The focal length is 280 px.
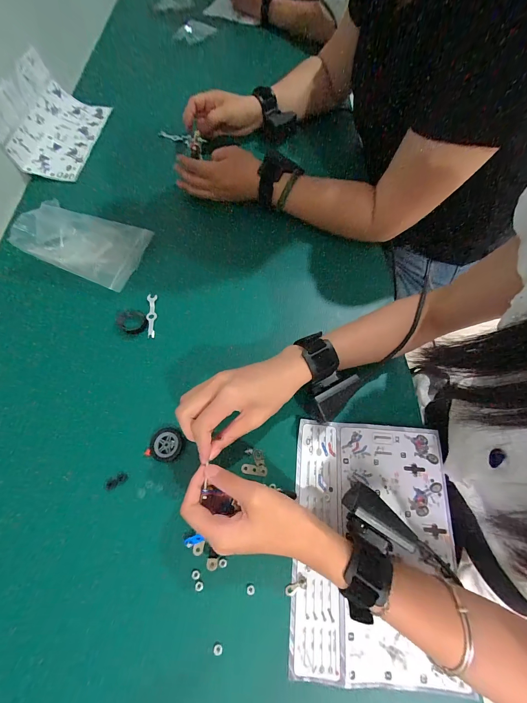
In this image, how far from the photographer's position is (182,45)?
2.554 ft

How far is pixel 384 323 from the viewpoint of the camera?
1.145 ft

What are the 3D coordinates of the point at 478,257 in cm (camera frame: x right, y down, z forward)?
(43.5, -19.0, 55.7)

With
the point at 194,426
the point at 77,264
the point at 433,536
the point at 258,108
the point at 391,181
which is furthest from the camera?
the point at 258,108

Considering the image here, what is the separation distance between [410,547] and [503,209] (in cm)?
56.6

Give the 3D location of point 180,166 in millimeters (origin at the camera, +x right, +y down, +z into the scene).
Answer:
(-129, -291, 446)

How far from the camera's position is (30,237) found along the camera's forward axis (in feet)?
1.319

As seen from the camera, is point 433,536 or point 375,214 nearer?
point 433,536

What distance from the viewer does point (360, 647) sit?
26.4 centimetres

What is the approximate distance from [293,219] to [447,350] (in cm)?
35.8

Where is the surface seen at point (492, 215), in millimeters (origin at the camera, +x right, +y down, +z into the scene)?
(414, -245, 496)

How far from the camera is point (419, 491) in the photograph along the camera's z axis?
0.312 m

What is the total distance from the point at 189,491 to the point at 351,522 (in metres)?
0.157

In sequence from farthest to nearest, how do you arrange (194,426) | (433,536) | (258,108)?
(258,108) > (433,536) > (194,426)

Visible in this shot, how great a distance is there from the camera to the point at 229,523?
0.241 meters

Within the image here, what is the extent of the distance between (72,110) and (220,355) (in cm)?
58.6

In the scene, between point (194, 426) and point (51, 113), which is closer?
point (194, 426)

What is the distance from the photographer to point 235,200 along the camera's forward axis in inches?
18.46

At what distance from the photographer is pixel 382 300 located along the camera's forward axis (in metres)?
0.646

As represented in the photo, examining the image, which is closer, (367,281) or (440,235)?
(440,235)

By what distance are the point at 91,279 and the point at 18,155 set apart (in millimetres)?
307

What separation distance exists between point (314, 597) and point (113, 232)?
1.700 feet

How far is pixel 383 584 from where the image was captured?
232mm
